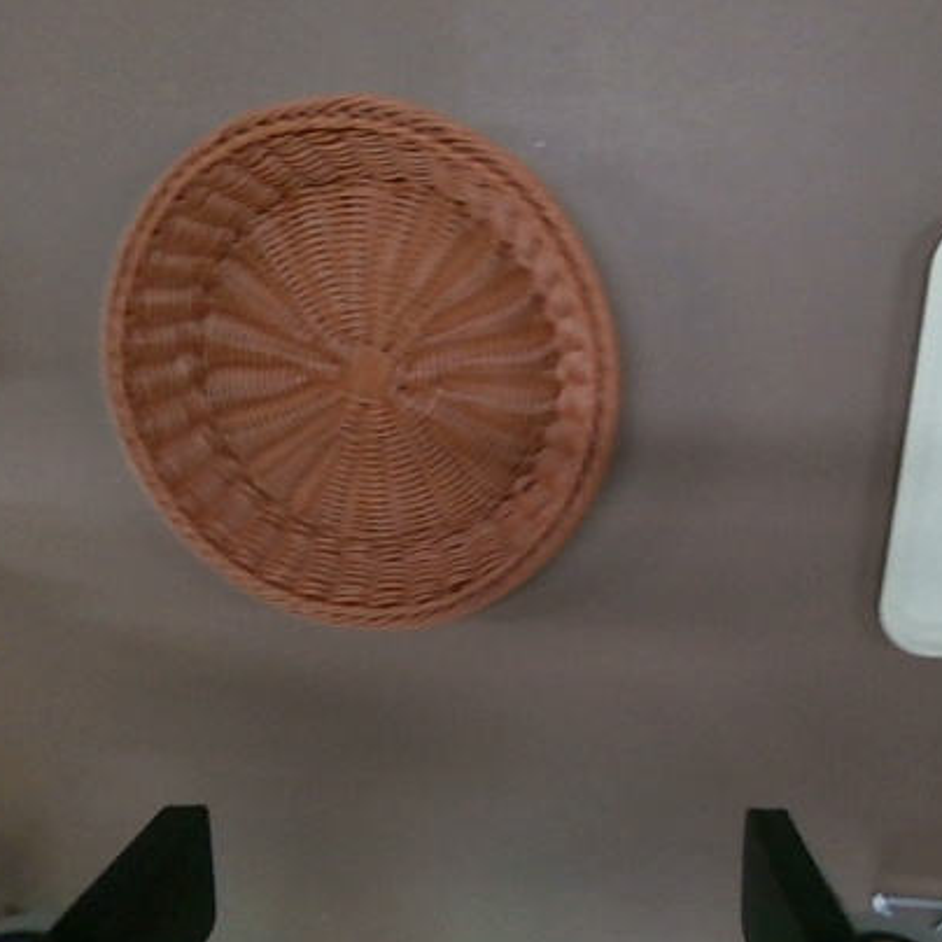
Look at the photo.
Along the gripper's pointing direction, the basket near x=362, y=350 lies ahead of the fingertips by 39.5 cm.
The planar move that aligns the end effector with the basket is 9.8 cm to the left and 9.6 cm up.
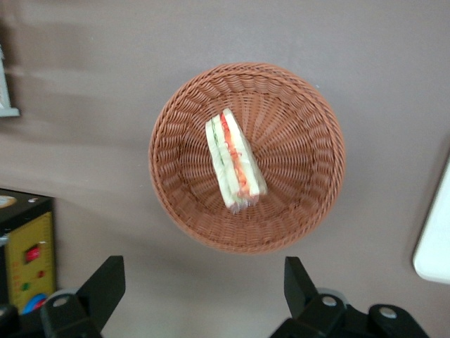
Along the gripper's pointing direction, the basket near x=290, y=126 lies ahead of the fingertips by 28.0 cm.
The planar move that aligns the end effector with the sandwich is 3.2 cm to the right and 1.0 cm up.
